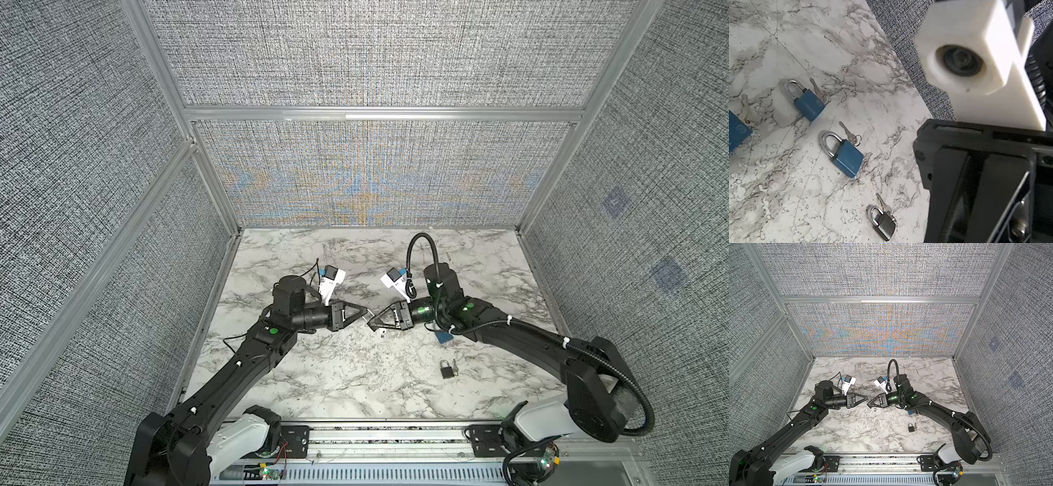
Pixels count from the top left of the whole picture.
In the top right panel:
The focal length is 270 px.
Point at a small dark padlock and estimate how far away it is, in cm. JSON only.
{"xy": [884, 225], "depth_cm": 41.1}
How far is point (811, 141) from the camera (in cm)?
38.1
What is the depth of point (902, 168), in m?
0.520
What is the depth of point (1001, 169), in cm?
13.4
